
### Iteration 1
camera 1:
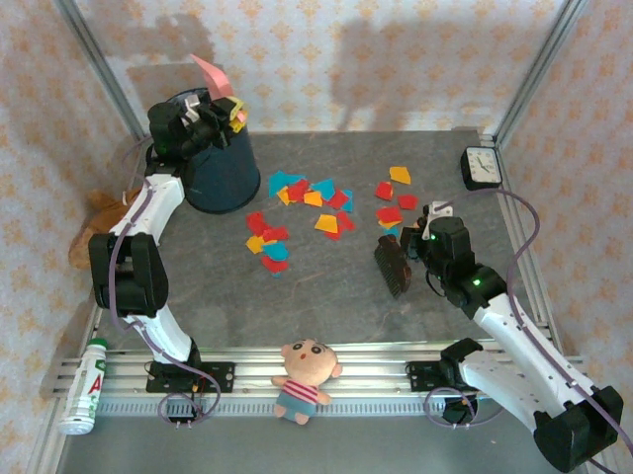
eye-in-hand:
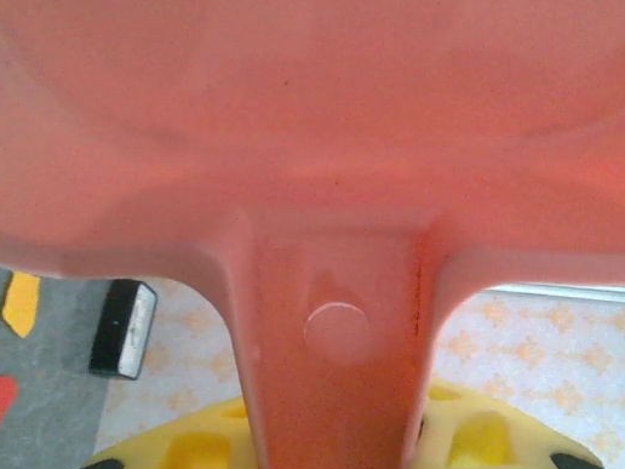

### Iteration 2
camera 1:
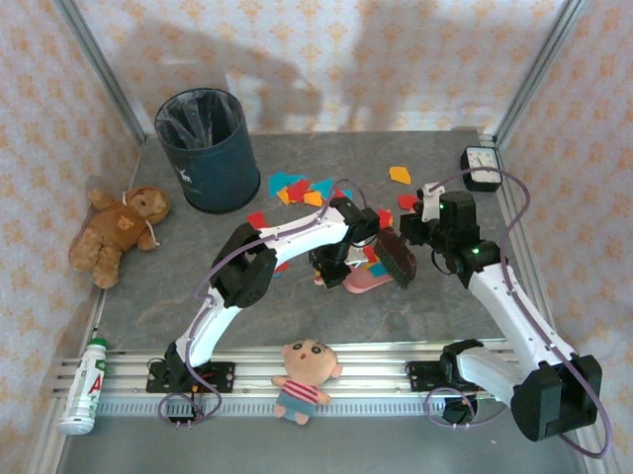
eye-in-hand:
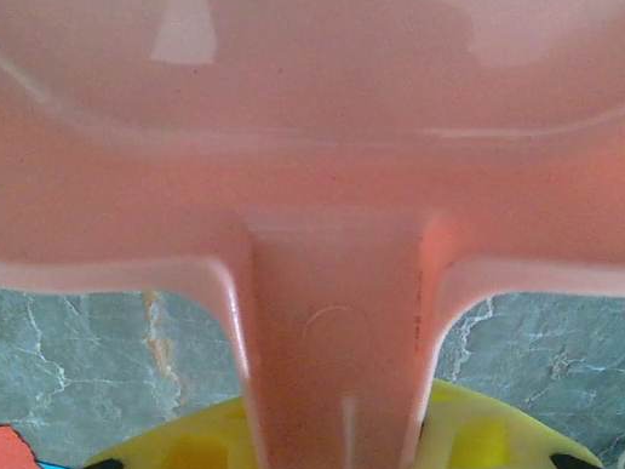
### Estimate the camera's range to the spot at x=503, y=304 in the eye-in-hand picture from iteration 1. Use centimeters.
78.7 cm.

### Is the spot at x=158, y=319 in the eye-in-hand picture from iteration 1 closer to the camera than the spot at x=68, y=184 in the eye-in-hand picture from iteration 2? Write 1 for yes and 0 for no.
0

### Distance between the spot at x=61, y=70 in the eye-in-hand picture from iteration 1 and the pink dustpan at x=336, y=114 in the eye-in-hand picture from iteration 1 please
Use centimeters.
4.5 cm.

